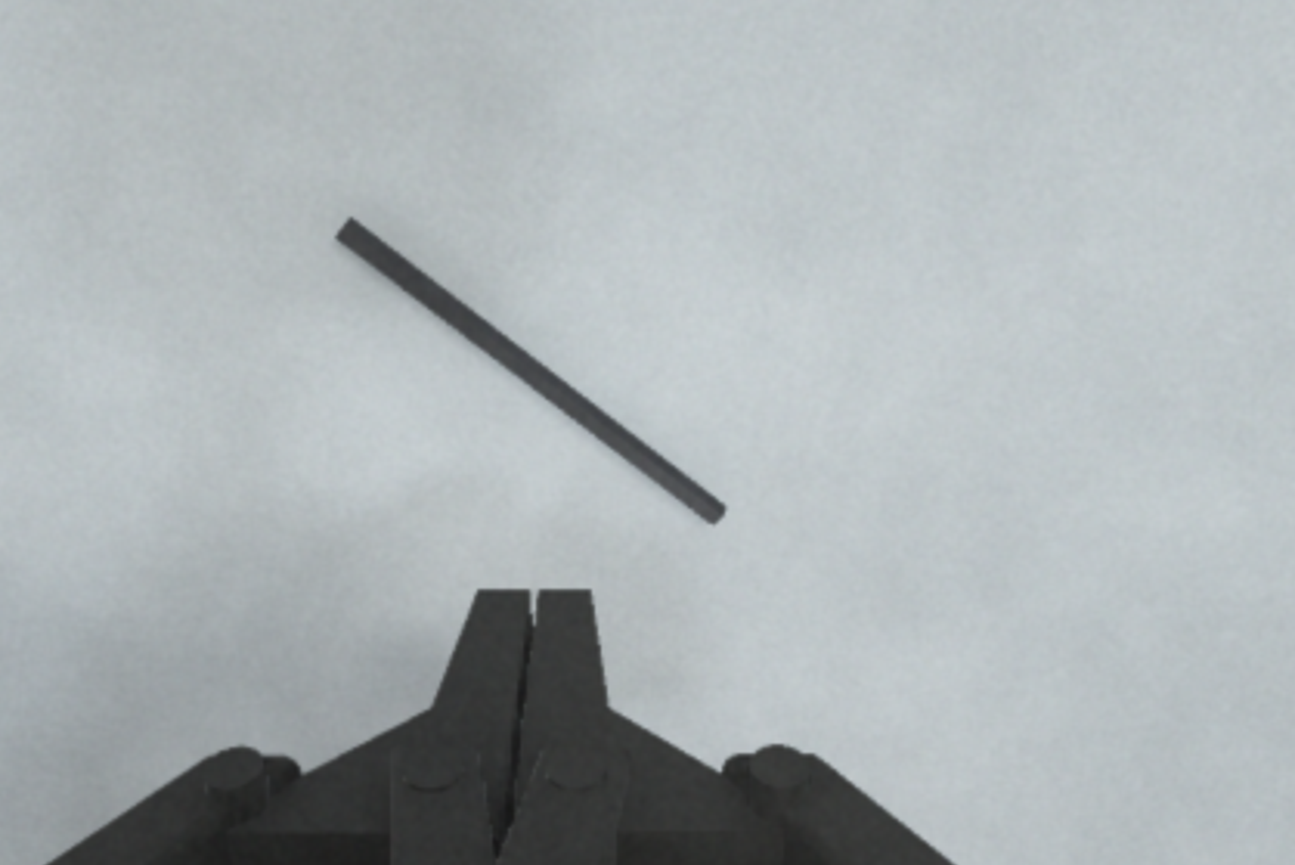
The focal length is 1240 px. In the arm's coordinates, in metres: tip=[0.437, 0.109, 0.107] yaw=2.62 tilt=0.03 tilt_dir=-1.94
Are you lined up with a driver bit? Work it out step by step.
Driver bit: pixel (528, 370)
Spot straight below the gripper: (566, 445)
Error right in the picture ~ -0.005 m
Error up in the picture ~ 0.012 m
Picture right, in the arm's axes = (cos(yaw), sin(yaw)) = (cos(2.62), sin(2.62)) = (-0.867, 0.498)
Picture up, in the arm's axes = (-sin(yaw), cos(yaw)) = (-0.498, -0.867)
Move = error right * picture right + error up * picture up = -0.005 * (-0.867, 0.498) + 0.012 * (-0.498, -0.867) = (-0.002, -0.013) m
Target = tip + move = (0.437, 0.109) + (-0.002, -0.013) = (0.435, 0.096) m
Length of the move = sqrt((-0.002)**2 + (-0.013)**2) = 0.013 m
Lined up (within 0.02 m)? 0.013 < 0.02, so yes
